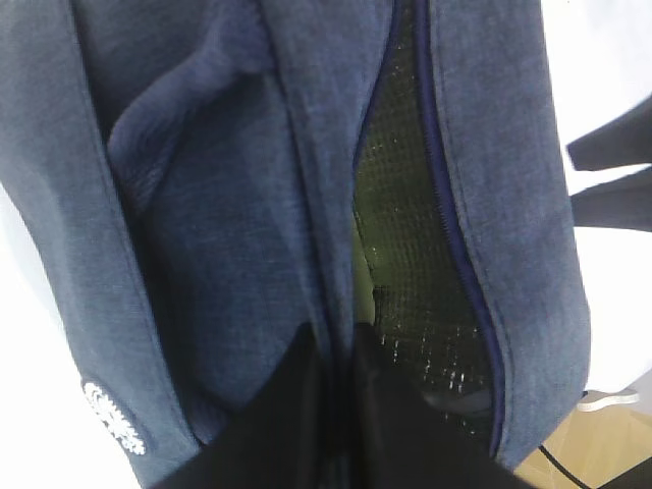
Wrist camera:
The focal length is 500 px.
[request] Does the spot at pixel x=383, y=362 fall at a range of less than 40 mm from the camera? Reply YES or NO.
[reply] NO
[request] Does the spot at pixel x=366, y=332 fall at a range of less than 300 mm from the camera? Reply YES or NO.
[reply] YES
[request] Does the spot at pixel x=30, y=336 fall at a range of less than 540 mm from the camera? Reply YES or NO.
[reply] YES
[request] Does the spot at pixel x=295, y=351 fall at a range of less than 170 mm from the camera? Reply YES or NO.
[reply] YES
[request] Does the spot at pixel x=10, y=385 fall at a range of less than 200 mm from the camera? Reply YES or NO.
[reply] NO
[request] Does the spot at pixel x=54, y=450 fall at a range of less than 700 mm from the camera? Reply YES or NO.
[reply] YES
